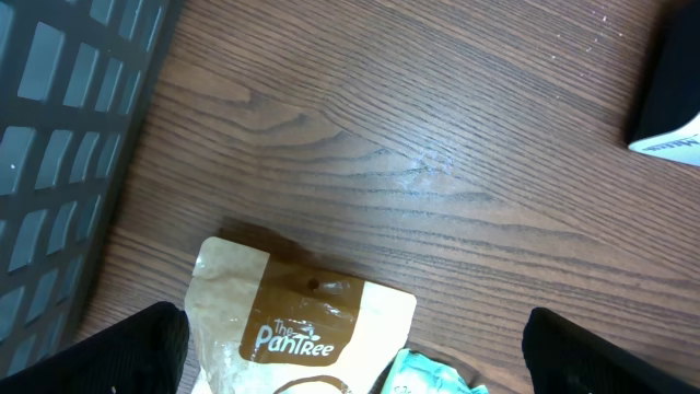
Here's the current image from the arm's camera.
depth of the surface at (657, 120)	24 cm.
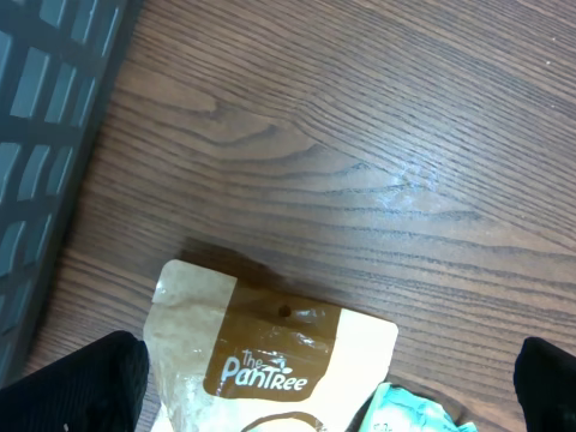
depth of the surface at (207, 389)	22 cm.
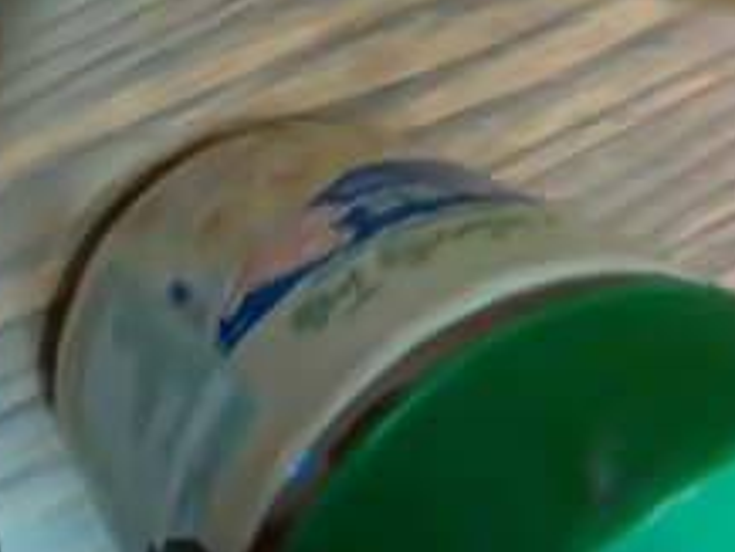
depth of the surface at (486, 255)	11 cm.
